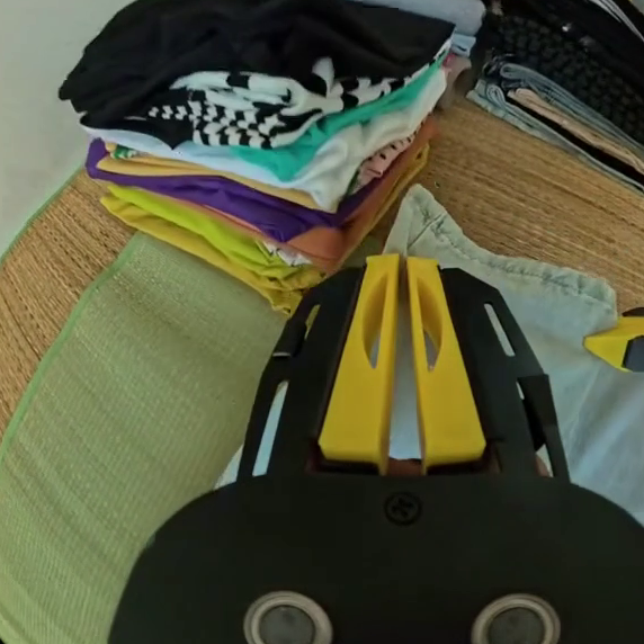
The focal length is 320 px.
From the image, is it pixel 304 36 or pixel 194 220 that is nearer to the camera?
pixel 304 36

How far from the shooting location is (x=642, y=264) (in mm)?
329

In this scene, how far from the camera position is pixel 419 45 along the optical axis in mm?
235

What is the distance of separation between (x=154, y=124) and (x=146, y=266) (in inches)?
7.93

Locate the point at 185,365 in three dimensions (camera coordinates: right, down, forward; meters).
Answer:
(-0.152, 0.050, 0.342)

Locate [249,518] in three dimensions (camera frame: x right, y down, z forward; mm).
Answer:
(-16, 38, 56)

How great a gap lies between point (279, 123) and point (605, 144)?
0.629 meters

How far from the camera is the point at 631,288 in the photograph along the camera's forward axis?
31.9cm

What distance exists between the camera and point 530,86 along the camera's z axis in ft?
1.286

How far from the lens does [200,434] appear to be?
31.3 centimetres

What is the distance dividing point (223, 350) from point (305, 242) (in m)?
0.155

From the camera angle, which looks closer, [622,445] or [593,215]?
[622,445]

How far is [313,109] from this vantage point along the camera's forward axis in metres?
0.165

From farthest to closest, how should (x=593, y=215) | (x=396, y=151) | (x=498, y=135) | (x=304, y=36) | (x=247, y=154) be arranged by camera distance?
(x=498, y=135)
(x=593, y=215)
(x=396, y=151)
(x=247, y=154)
(x=304, y=36)

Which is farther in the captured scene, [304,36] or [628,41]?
[628,41]

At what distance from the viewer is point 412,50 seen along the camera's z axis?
229mm

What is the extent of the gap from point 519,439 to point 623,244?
1.807 feet

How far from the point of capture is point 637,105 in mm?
272

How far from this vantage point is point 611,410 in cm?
26.3

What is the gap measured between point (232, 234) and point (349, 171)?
0.194m

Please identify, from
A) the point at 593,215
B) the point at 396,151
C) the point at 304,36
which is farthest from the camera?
the point at 593,215

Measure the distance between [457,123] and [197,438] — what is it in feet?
2.108

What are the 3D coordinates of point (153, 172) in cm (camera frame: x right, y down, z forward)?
(-18.8, -14.6, 29.6)
